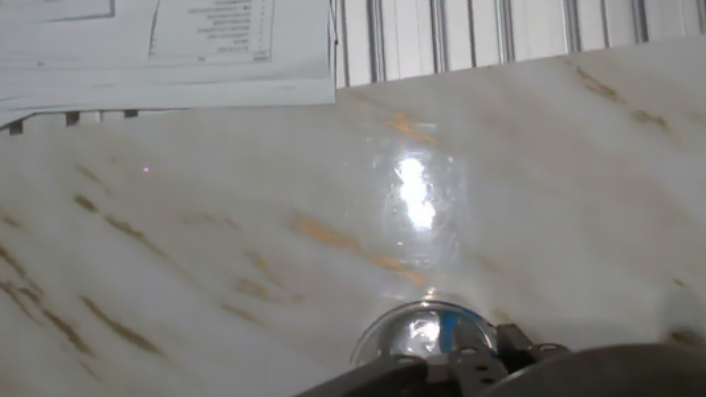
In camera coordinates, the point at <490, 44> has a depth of 0.413 m.
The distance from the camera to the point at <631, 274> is 0.382 m.
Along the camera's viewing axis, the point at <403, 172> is 0.411 m out.
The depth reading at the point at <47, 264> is 0.440 m.
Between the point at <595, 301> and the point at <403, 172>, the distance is 0.152 m.
